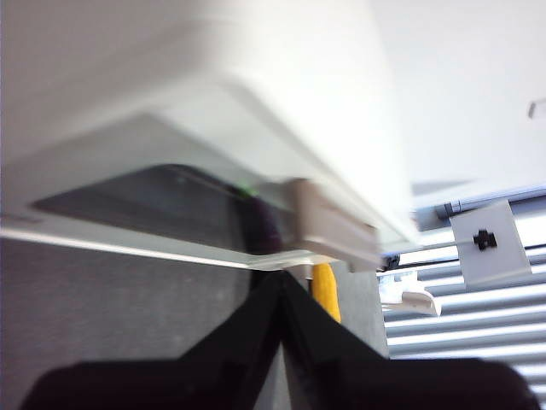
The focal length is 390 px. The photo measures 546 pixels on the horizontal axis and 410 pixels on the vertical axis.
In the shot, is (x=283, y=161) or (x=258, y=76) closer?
(x=258, y=76)

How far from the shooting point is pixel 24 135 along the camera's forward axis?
0.10m

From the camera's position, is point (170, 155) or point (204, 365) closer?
point (204, 365)

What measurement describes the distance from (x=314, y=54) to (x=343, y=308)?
68.4 centimetres

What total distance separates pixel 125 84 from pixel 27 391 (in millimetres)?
225

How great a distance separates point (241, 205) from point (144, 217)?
0.05m

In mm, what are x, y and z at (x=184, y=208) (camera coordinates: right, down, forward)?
(-44, 2, 181)

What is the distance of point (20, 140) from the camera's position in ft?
0.35

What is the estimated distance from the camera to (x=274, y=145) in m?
0.12

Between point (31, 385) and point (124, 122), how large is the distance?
0.21m

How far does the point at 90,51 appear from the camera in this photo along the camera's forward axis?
0.09 meters

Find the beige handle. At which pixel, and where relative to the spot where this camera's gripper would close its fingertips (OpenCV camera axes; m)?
(337,235), offset (0.026, -0.016, 0.057)

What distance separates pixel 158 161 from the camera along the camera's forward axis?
0.13 metres

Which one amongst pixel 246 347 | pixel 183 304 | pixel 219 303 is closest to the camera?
pixel 246 347

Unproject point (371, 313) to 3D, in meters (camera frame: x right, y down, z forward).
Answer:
(0.221, 0.261, 0.933)

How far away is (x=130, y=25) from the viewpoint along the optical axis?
9.1 cm

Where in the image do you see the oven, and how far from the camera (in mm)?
[257, 77], 96 mm

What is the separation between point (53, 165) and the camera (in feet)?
0.41

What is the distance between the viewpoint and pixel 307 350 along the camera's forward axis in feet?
0.27
